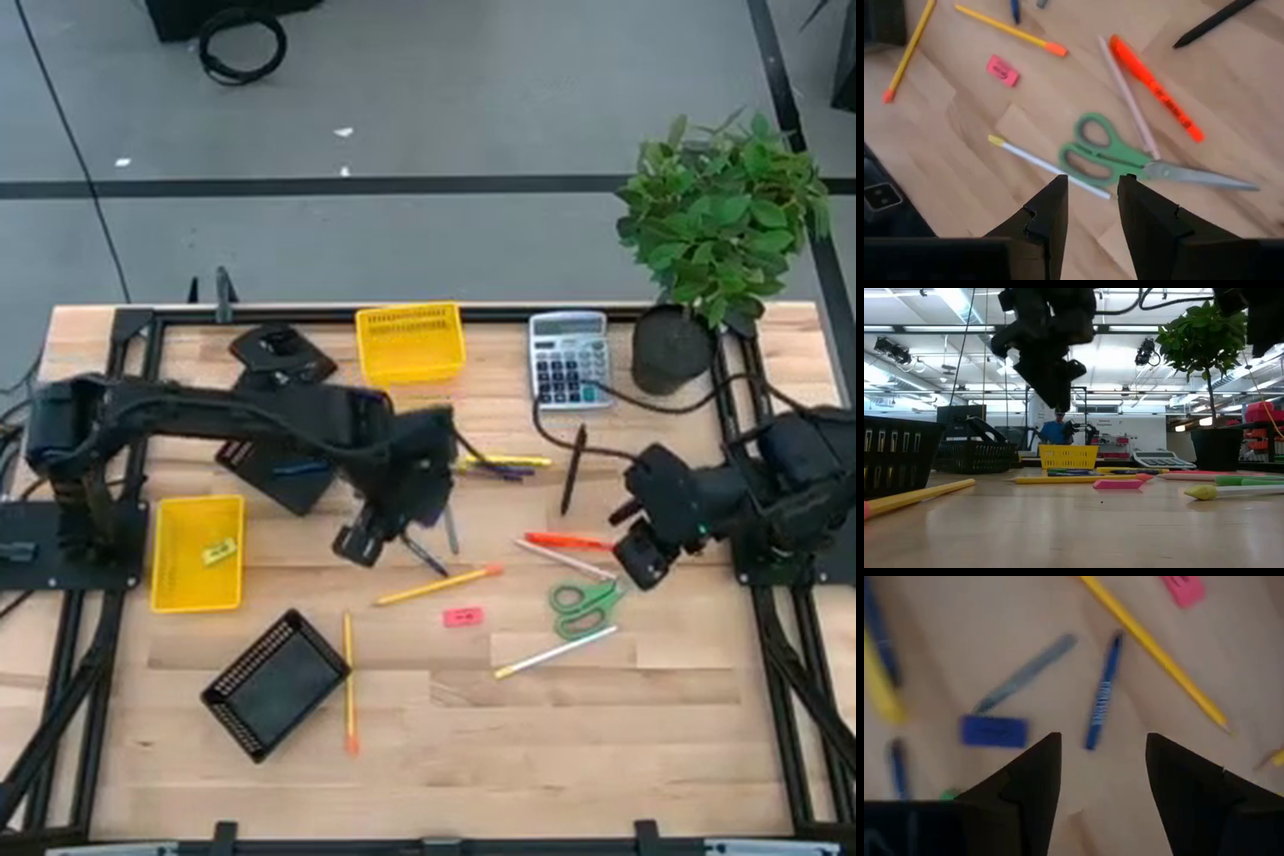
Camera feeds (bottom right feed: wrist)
How far should the hand move laterally to line up with the blue eraser at (994, 731)? [m] Answer in a sentence. Answer: The off-center distance of the blue eraser at (994, 731) from the gripper centerline is 0.074 m to the left.
Going 0.3 m along the direction the fingers point: short of the yellow pencil at (1139, 634) still? Answer: No.
The blue crayon at (1102, 703): still ahead of the fingertips after they advance 0.048 m in the direction they face? Answer: Yes.
The blue eraser at (994, 731): still ahead of the fingertips after they advance 0.2 m in the direction they face? Answer: No.
By how much, and which way, is the grey-blue crayon at (1023, 675) off to the side of the gripper? [m] Answer in a sentence. Answer: Laterally, the grey-blue crayon at (1023, 675) lies away from the gripper tips by 0.053 m to the left.
Is the yellow pencil at (1139, 634) leftward or rightward of the gripper? Answer in a sentence. Answer: Relative to the gripper, the yellow pencil at (1139, 634) is on the right.
Compute the depth of the grey-blue crayon at (1023, 675) in camera coordinates. [m] Answer in a sentence. Answer: The distance from the camera to the grey-blue crayon at (1023, 675) is 0.206 m.
Find the gripper-frame vertical offset from the pointing axis to the yellow pencil at (1139, 634). [m] Answer in a sentence. Answer: The vertical component of the yellow pencil at (1139, 634)'s offset from the gripper axis, in the wrist image, is 0.029 m up.
